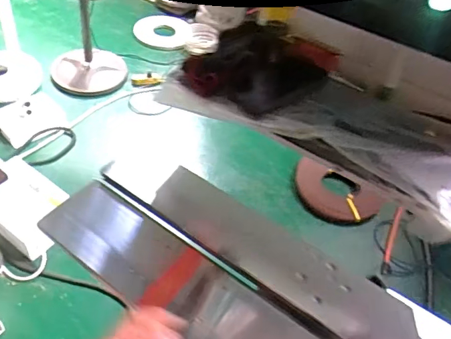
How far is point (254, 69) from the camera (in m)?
0.689
